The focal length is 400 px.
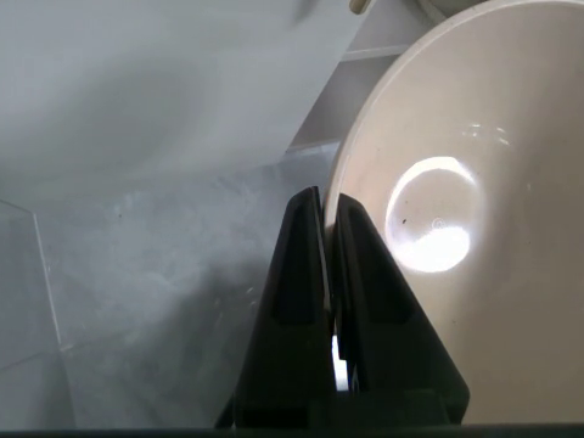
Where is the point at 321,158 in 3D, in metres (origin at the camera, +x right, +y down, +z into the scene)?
(0.063, -0.126, 0.836)

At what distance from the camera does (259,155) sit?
25.28 inches

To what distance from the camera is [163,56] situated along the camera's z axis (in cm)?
29.0

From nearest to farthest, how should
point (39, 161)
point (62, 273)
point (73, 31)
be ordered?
1. point (73, 31)
2. point (39, 161)
3. point (62, 273)

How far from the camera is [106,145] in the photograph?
42.7cm

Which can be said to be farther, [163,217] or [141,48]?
[163,217]

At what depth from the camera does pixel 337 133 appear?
74.8 cm

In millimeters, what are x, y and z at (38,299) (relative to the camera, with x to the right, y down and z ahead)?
(-408, 130, 641)

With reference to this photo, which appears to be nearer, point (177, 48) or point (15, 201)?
point (177, 48)

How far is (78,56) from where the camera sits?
265mm

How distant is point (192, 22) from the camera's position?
10.24 inches

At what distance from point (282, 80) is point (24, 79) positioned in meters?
0.211

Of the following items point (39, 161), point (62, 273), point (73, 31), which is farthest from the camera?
point (62, 273)

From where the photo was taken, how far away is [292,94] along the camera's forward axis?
0.424 metres

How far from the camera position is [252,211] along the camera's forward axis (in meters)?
0.790

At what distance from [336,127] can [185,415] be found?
0.599m

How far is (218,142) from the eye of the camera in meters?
0.523

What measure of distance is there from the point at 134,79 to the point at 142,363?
560 millimetres

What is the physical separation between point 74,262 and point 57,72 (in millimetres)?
504

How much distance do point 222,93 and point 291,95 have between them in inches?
3.34

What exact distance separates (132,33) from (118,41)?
0.040 feet

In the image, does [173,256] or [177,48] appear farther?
[173,256]

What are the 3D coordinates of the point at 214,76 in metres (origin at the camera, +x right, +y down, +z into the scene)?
(-0.065, -0.121, 0.339)
